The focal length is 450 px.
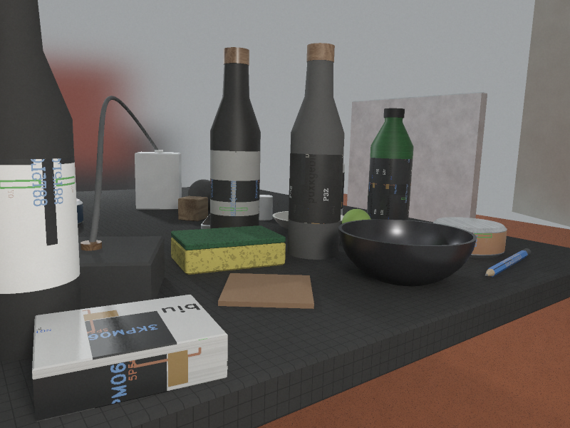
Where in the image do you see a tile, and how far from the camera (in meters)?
[267,291], 0.378 meters

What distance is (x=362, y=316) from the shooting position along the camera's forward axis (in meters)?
0.340

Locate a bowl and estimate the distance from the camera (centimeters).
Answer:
(405, 257), 37.7 centimeters

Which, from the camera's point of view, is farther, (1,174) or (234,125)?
(234,125)

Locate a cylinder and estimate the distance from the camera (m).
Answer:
(266, 207), 0.724 m

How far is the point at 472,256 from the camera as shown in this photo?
1.726 feet

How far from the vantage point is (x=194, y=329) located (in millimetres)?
247

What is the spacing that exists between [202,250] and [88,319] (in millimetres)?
182

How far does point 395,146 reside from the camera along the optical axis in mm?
650

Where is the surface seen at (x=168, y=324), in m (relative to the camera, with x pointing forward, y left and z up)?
(0.253, 0.065, -0.061)

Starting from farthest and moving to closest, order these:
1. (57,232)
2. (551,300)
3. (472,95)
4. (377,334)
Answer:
(472,95)
(551,300)
(377,334)
(57,232)

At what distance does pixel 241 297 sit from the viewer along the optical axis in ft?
1.184

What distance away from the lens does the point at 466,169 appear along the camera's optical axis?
192.3 cm

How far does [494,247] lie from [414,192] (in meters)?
1.673

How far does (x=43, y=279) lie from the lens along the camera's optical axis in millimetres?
261

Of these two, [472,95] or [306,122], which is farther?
[472,95]

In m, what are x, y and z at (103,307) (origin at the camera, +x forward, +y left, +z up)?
(0.275, 0.110, -0.057)

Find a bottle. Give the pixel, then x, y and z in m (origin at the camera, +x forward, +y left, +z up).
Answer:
[235, 149], at (0.515, 0.056, 0.073)

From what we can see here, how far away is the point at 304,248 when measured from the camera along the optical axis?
50.0 centimetres

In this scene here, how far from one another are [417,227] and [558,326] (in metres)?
1.874

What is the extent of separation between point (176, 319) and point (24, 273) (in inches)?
3.49
